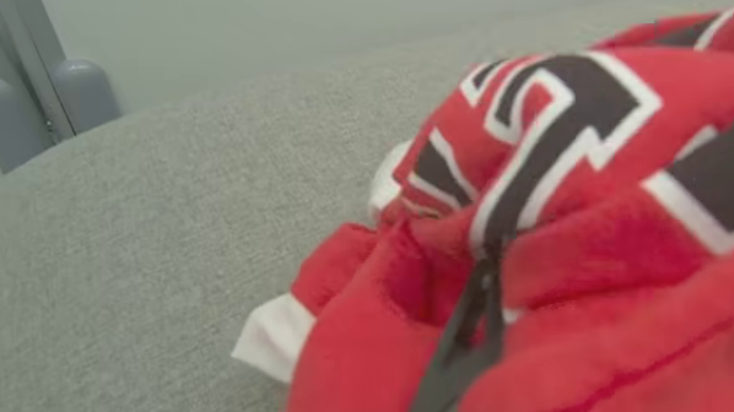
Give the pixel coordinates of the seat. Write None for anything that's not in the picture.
(115, 280)
